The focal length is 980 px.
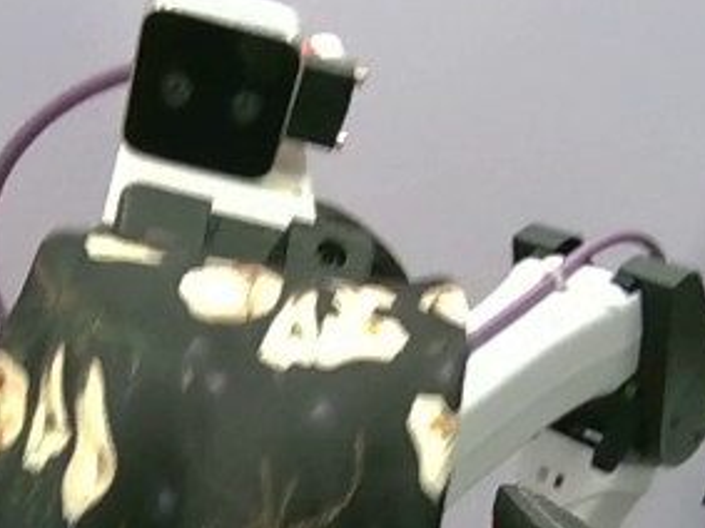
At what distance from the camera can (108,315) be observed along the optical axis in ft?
0.429

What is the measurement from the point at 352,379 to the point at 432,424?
12mm

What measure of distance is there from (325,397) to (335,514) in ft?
0.050

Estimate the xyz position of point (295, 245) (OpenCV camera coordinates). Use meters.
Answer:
(-0.014, -0.004, 0.234)

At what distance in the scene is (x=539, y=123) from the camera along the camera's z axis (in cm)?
78.8

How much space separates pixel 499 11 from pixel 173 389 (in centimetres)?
69.2

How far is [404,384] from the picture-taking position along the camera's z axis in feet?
0.424

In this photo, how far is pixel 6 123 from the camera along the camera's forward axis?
0.781 meters

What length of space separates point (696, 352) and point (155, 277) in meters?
0.397

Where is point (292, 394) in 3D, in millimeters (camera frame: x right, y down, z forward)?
(-8, 17, 125)

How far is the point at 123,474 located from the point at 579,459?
1.389ft

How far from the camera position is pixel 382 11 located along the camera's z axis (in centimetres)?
76.9

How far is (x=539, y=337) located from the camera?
426 millimetres

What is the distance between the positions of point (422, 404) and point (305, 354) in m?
0.017

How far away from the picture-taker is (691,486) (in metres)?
0.855

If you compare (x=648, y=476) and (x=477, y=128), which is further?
(x=477, y=128)

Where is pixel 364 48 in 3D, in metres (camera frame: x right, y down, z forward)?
(0.008, -0.162, 0.774)

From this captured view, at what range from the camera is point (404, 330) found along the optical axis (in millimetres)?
137

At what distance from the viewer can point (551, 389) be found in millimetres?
435
